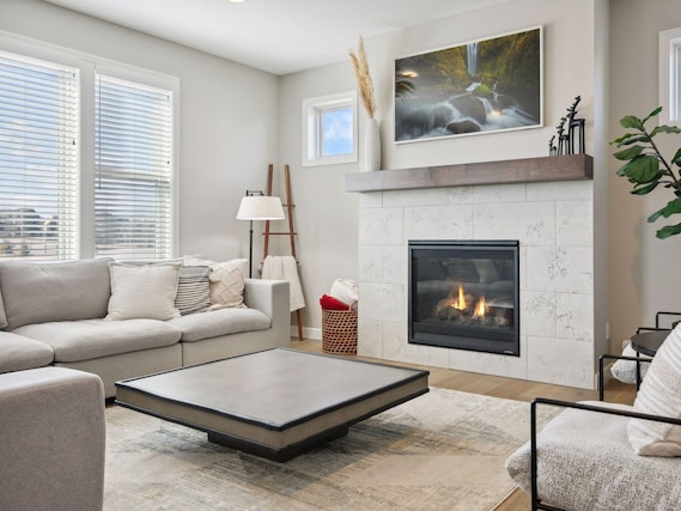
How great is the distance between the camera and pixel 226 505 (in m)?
2.14

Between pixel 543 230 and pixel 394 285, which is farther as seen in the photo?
pixel 394 285

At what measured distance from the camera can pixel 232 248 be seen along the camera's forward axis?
5.66 metres

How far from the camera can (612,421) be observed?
1.82 m

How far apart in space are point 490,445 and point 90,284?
2893 millimetres

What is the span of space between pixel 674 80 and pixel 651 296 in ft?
5.08

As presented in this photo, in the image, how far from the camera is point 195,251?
5.28m

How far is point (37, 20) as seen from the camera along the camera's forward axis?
416 centimetres

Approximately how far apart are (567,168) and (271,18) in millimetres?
2556

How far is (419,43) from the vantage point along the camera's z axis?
466 centimetres

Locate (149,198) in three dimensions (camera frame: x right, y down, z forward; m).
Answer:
(-1.64, -0.49, 4.96)

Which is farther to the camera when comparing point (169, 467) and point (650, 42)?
point (650, 42)

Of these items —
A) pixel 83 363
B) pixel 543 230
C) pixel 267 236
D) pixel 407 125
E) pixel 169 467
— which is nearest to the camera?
pixel 169 467

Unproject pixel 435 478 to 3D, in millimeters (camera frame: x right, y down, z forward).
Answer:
(394, 926, 2374)

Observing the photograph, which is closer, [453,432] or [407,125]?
[453,432]

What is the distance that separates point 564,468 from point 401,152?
353 centimetres

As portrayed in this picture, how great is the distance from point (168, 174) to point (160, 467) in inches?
124

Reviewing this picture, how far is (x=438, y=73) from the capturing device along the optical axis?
454 cm

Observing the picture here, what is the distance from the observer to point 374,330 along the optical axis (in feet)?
16.0

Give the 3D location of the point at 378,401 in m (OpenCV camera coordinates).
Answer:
(0.18, 0.68, 2.67)

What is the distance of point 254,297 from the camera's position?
4753 mm

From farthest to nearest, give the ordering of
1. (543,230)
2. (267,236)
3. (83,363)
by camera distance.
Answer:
1. (267,236)
2. (543,230)
3. (83,363)

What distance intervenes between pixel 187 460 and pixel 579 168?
2921 millimetres
